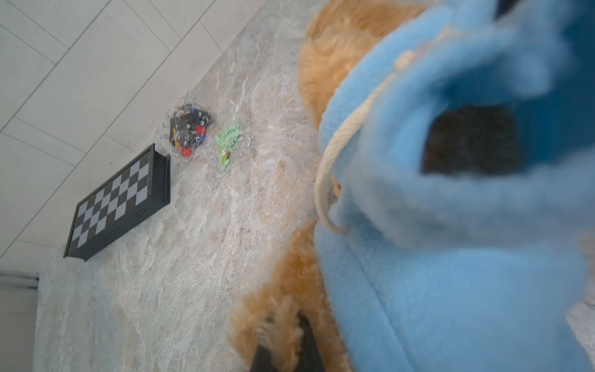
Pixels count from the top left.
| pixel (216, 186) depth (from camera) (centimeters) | 37.0 |
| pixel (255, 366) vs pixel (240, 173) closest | pixel (255, 366) |
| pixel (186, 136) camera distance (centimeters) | 43.6 |
